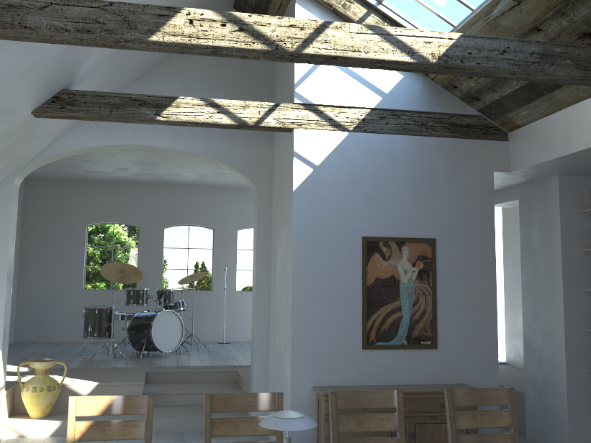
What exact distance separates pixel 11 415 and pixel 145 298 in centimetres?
288

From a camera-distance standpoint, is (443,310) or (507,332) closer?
(443,310)

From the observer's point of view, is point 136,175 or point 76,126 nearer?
point 76,126

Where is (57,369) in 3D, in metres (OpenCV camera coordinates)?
(-3.07, 1.90, 8.29)

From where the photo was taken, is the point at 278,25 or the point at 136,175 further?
the point at 136,175

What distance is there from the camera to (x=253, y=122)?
5.95 m

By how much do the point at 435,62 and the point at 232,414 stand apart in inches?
186

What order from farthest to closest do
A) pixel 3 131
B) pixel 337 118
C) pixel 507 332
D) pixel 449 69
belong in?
pixel 507 332, pixel 337 118, pixel 3 131, pixel 449 69

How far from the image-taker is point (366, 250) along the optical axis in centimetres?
603

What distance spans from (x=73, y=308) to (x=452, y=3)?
8.82 meters

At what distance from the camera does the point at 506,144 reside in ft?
21.1

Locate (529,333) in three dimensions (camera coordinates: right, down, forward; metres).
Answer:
(2.54, 1.21, 6.97)

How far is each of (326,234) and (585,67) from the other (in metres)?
2.62

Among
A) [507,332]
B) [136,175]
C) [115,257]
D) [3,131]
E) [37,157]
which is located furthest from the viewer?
[115,257]

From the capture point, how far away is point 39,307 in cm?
1147

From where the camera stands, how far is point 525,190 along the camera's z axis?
23.3 feet

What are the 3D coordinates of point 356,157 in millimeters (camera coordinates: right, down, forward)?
(586, -611, 6097)

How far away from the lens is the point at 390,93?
622 centimetres

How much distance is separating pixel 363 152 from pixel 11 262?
3864 millimetres

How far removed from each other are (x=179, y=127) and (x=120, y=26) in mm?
3266

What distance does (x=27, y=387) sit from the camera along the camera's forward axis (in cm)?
684

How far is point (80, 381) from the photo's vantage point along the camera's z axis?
7.42 meters

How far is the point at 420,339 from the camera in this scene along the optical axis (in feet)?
19.9
